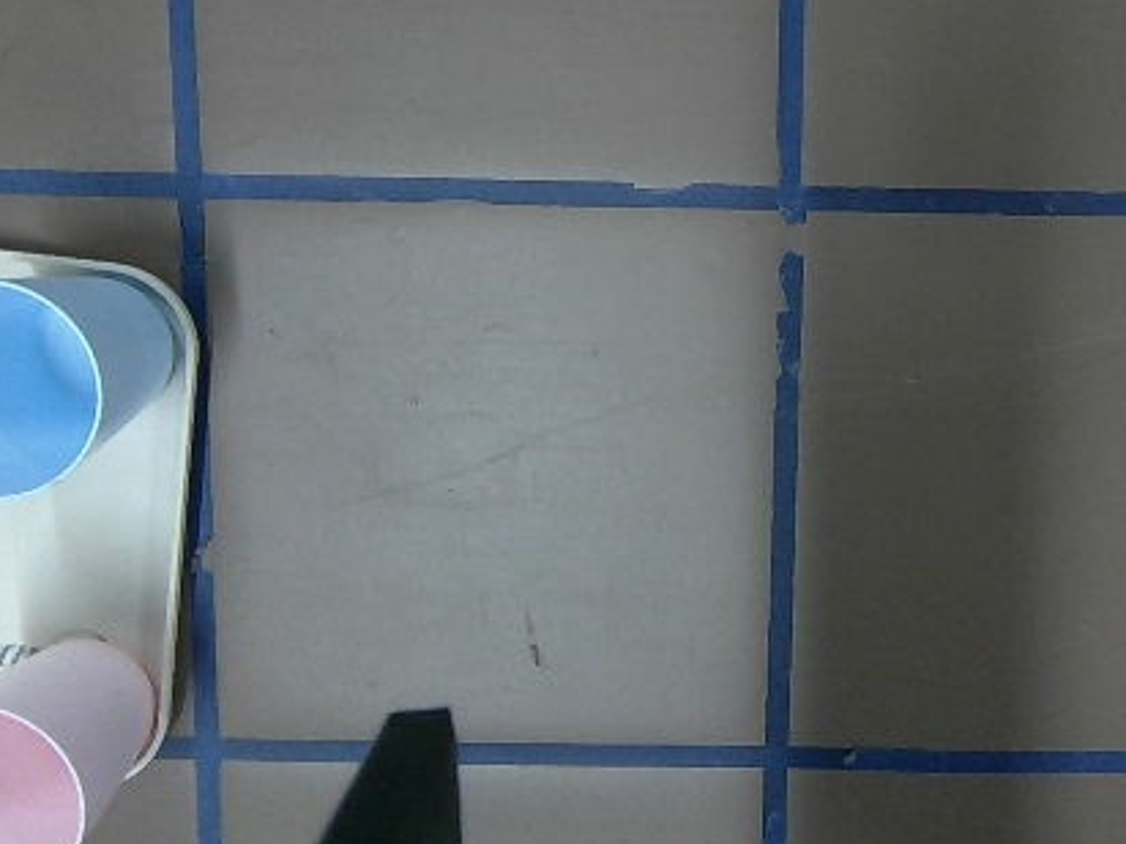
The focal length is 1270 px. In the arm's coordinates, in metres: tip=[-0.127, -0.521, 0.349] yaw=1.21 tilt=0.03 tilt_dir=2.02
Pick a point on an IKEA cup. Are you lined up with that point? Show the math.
IKEA cup: at (12, 378)
Spot straight below the gripper: (759, 336)
Offset right in the picture ≈ -0.289 m
Offset up in the picture ≈ -0.005 m
Picture right, in the arm's axes = (cos(yaw), sin(yaw)) = (cos(1.21), sin(1.21)) = (0.353, 0.936)
Picture up, in the arm's axes = (-sin(yaw), cos(yaw)) = (-0.936, 0.353)
Move = offset right × picture right + offset up × picture up = -0.289 × (0.353, 0.936) + (-0.005) × (-0.936, 0.353) = (-0.097, -0.272) m
New position = tip + move = (-0.127, -0.521) + (-0.097, -0.272) = (-0.224, -0.793) m
Length of the move = √((-0.097)² + (-0.272)²) = 0.289 m
Lined up (within 0.02 m)? 0.289 ≥ 0.02, so no
